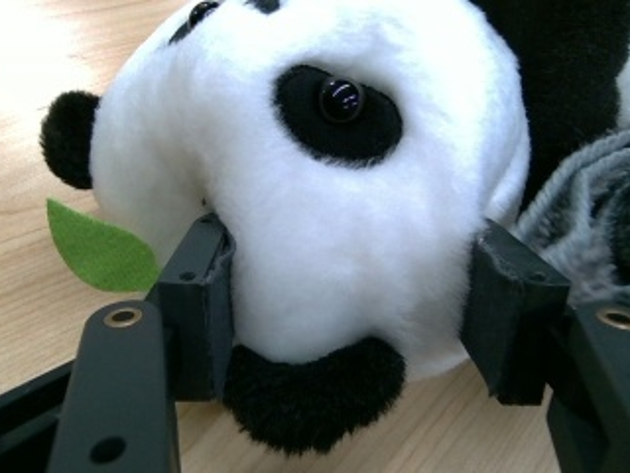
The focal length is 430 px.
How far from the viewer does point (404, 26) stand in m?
0.094

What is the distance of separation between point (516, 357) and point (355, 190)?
0.044 m

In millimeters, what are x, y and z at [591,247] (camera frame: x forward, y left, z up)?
(119, -76, -3)

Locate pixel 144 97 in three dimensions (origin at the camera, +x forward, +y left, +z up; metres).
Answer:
(0.095, 0.039, 0.031)

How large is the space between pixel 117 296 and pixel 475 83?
0.130m

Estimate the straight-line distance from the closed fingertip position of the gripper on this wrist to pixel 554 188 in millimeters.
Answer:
66

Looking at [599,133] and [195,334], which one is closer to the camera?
[195,334]

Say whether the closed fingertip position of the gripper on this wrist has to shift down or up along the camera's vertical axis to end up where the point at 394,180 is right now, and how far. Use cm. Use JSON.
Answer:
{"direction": "up", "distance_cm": 1.9}

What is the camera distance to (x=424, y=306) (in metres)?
0.089

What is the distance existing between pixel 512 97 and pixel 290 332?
77mm

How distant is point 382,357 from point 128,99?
0.081 meters

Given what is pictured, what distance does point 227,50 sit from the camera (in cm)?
9.4

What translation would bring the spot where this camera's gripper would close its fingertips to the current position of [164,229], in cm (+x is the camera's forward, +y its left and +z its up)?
(0.0, 4.6, 0.9)

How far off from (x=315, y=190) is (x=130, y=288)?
3.33 inches

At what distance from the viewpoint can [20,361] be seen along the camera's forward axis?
0.426 feet

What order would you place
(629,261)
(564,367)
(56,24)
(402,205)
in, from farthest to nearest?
(56,24) → (629,261) → (402,205) → (564,367)

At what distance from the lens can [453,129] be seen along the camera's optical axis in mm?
94

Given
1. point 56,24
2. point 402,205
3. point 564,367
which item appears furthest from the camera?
point 56,24

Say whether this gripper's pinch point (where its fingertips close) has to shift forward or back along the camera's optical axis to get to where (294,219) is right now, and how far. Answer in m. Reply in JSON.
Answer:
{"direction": "back", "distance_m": 0.023}

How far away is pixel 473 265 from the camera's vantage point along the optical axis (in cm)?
8.7

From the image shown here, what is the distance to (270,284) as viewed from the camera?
0.084 metres

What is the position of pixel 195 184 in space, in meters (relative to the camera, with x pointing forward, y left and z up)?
(0.093, 0.026, 0.011)

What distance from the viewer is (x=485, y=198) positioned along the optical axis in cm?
8.8

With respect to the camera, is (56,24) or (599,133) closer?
(599,133)

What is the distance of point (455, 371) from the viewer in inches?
6.42
